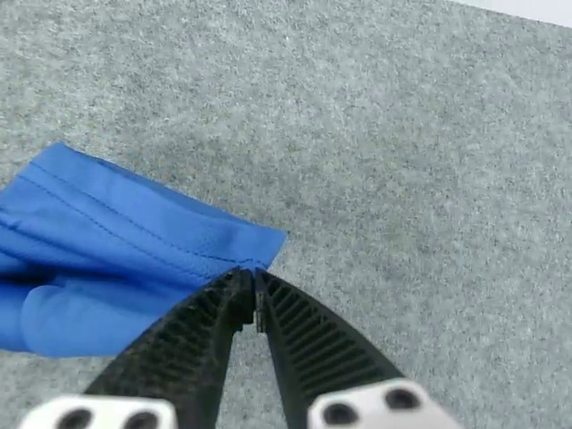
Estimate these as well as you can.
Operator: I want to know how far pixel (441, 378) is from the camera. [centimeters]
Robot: 26.8
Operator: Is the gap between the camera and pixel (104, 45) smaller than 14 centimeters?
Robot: no
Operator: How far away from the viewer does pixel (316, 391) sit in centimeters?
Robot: 8.4
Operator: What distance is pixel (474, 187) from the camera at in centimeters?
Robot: 29.9
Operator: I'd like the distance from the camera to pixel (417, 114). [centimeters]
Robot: 29.7
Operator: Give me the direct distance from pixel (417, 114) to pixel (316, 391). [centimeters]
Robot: 25.6
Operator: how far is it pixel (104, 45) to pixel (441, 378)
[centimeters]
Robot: 30.8
